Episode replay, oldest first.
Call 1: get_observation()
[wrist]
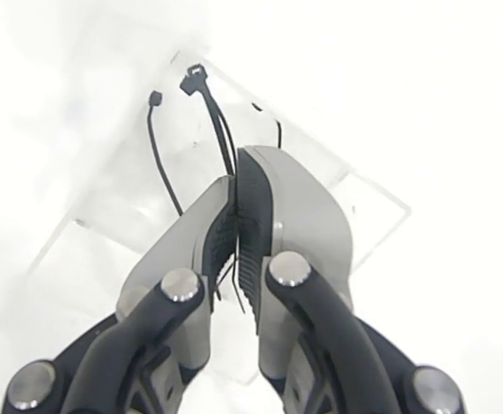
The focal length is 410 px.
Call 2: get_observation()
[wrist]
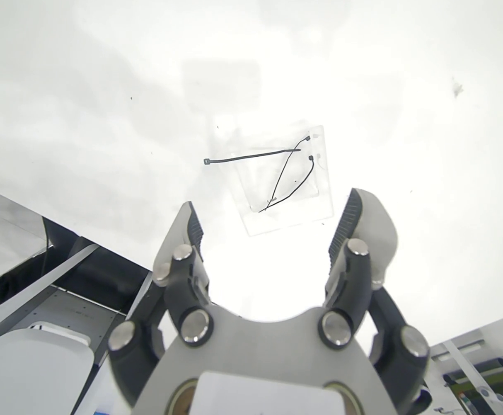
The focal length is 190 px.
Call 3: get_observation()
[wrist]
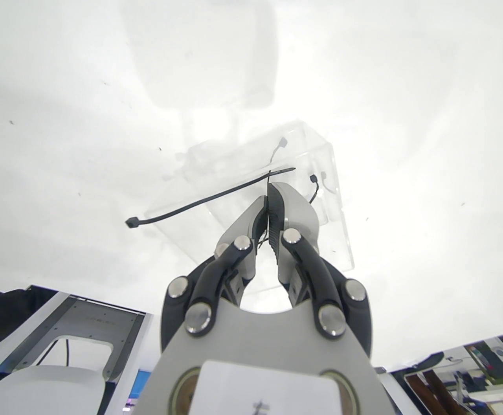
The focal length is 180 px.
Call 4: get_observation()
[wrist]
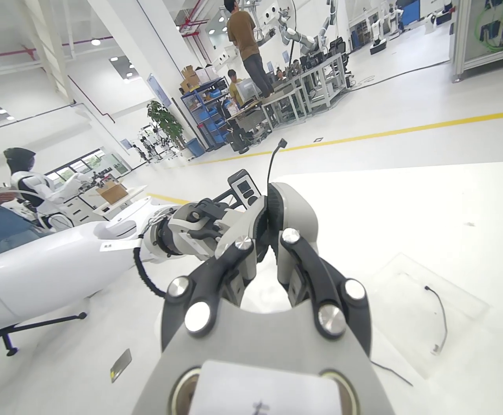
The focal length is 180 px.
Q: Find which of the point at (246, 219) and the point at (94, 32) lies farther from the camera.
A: The point at (94, 32) is deeper.
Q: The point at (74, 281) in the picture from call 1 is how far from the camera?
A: It's roughly 17.8cm from the lens.
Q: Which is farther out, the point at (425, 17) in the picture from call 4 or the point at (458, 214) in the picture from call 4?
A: The point at (425, 17) in the picture from call 4.
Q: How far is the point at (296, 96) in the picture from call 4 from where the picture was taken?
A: Approximately 374.6cm.
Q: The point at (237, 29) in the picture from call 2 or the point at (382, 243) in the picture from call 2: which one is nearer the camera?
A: The point at (382, 243) in the picture from call 2, I think.
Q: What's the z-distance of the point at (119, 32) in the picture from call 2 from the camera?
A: Close to 15.0cm.
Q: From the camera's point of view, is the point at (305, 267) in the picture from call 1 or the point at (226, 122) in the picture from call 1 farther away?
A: Looks like the point at (226, 122) in the picture from call 1.
